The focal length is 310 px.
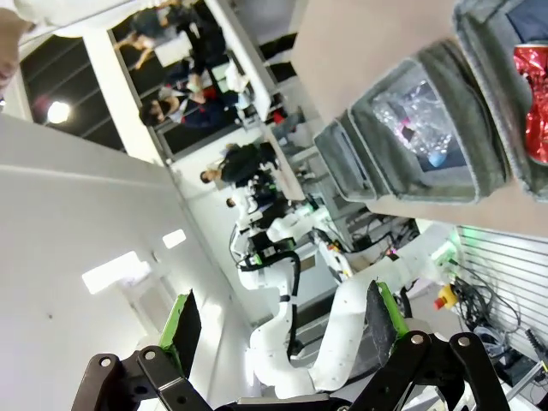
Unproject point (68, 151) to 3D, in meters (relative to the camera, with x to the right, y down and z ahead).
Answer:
(-1.959, -0.602, 2.552)

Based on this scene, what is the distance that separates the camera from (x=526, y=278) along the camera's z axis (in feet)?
1.819

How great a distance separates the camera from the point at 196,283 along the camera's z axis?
14.257 feet

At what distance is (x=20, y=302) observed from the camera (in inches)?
50.01

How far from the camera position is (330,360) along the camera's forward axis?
0.796 metres

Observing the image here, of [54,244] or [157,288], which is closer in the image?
[54,244]

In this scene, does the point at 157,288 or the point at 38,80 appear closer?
the point at 157,288

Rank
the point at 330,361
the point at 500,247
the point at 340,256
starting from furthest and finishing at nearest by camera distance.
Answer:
the point at 340,256
the point at 330,361
the point at 500,247

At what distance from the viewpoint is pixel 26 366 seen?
107.7 cm

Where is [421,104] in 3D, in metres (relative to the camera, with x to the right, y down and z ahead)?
(0.233, -0.169, 0.428)

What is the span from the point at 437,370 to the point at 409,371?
15 millimetres

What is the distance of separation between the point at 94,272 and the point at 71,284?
0.349 metres

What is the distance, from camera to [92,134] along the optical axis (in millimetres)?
5306

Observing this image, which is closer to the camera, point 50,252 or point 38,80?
point 50,252

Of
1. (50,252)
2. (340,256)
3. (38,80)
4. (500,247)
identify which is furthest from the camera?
(38,80)

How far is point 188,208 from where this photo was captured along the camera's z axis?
6.106m

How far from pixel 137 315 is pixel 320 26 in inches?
98.22

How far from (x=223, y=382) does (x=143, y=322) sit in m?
1.415

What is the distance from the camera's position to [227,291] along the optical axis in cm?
576.9

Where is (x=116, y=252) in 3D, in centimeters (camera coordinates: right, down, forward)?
(-142.7, 35.6, 264.2)

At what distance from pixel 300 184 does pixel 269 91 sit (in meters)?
0.767

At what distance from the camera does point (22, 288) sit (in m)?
1.339

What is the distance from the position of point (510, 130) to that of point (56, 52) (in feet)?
23.634
